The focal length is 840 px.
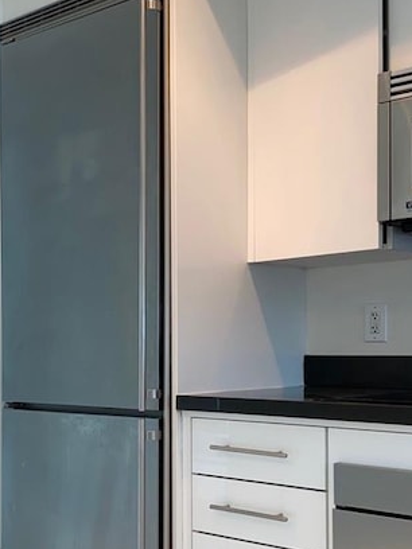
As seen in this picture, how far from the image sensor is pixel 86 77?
8.32ft

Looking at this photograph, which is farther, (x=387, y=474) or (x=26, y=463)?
(x=26, y=463)

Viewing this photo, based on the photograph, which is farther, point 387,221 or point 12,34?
point 12,34

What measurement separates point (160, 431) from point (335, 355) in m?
0.68

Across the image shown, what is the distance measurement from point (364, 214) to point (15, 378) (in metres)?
1.23

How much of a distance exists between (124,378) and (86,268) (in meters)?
0.36

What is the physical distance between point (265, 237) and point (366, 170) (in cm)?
38

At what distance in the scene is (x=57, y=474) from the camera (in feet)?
8.30

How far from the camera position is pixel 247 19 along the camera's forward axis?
2.59 m

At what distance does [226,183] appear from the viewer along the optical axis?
2481 millimetres

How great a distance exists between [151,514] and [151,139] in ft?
3.41

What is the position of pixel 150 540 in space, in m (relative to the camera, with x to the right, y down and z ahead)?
(-0.16, 0.74, 2.26)

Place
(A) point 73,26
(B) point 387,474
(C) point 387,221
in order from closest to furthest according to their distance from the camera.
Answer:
(B) point 387,474
(C) point 387,221
(A) point 73,26

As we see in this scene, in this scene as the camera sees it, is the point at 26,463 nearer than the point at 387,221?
No

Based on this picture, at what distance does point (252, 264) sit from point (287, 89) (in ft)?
1.68

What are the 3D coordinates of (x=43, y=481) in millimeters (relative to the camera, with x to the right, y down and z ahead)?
(-510, 649, 2573)

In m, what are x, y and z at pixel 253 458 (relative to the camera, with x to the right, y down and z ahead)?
(0.12, 0.47, 2.13)

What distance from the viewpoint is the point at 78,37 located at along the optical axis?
2.57m

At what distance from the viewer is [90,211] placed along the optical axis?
8.17 ft

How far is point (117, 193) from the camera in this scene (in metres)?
2.42

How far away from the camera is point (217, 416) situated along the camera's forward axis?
2.22 metres

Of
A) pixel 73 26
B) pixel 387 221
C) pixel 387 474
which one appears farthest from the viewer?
pixel 73 26

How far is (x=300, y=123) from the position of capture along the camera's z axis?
244cm
